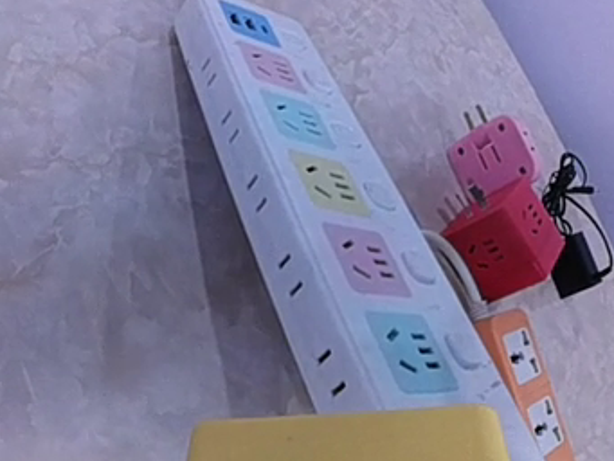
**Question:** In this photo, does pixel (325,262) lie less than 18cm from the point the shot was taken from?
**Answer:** No

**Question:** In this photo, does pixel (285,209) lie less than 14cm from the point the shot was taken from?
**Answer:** No

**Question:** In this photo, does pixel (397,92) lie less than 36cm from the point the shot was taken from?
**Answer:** No

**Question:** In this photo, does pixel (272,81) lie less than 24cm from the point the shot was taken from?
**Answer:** No

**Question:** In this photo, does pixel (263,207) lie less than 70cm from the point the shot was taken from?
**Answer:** Yes

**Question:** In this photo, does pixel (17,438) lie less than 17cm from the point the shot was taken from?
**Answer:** No

